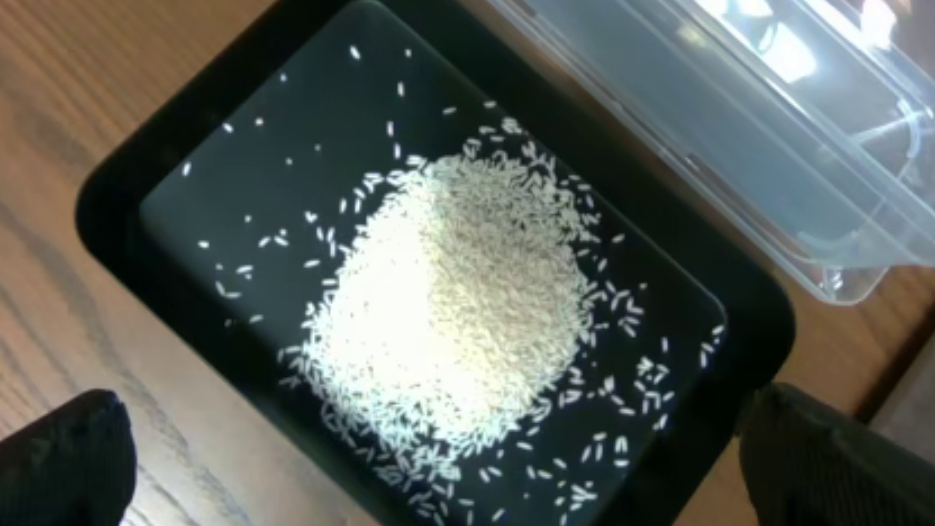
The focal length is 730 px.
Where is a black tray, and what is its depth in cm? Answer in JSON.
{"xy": [365, 5], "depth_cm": 36.8}
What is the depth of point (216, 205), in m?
0.337
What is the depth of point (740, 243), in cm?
36.5
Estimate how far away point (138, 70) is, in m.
0.350
